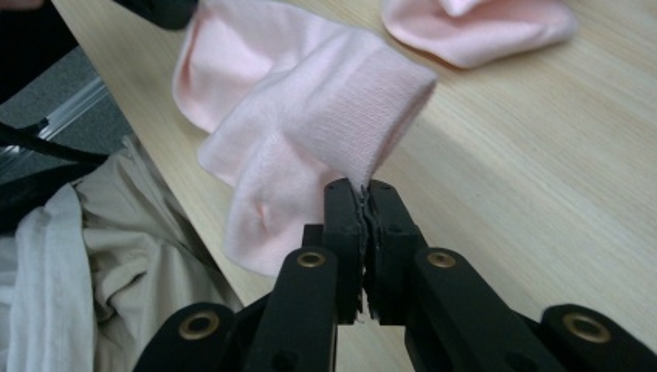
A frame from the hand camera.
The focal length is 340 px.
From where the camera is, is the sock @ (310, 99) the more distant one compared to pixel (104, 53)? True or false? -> false
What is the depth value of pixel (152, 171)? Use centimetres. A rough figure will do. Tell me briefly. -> Seen from the camera, pixel (152, 171) lies at a depth of 26 cm.
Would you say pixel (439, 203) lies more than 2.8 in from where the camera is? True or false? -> true
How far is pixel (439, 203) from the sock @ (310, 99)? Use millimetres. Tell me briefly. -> The sock @ (310, 99) lies at a distance from pixel (439, 203) of about 81 mm.
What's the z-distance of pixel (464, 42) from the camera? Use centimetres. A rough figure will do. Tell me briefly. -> The distance from the camera to pixel (464, 42) is 16 cm.
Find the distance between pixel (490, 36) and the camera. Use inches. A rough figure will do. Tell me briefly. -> In camera coordinates, pixel (490, 36) has a depth of 6 in.
